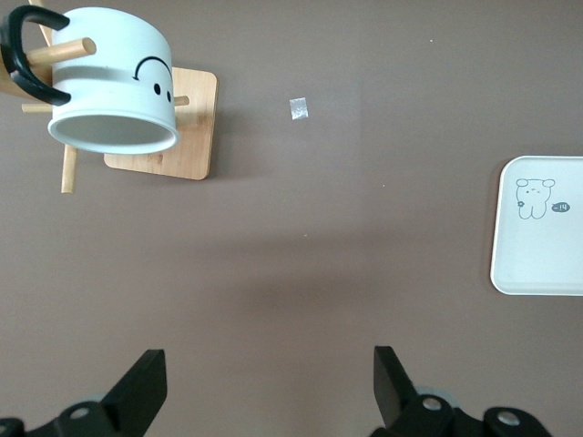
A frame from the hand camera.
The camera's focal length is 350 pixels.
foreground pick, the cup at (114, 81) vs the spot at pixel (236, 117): The cup at (114, 81)
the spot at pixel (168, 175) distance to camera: 54.0 cm
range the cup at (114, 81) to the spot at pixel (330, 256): 39.6 cm
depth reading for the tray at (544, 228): 55.1 cm
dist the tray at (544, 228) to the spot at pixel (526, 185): 7.6 cm
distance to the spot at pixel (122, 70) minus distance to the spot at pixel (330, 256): -31.0 cm
